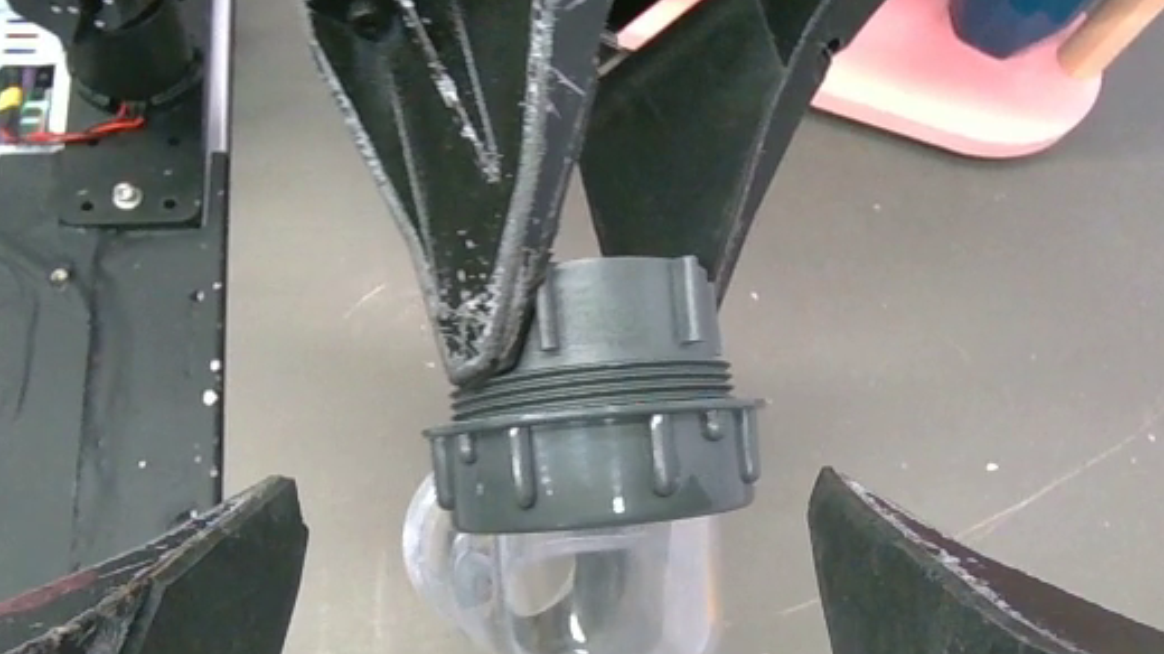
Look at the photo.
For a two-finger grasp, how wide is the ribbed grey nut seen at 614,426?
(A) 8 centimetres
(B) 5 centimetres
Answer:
(B) 5 centimetres
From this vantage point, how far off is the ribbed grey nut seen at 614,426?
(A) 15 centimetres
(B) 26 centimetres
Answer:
(A) 15 centimetres
